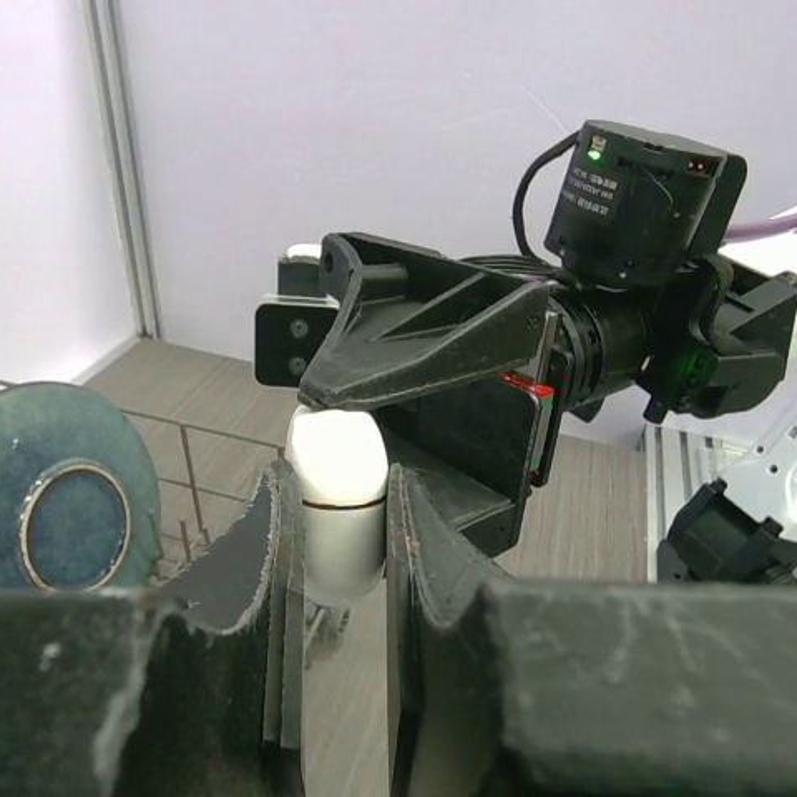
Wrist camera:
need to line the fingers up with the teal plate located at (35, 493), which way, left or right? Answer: Left.
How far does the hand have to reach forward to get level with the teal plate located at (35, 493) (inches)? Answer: Approximately 5.7 in.
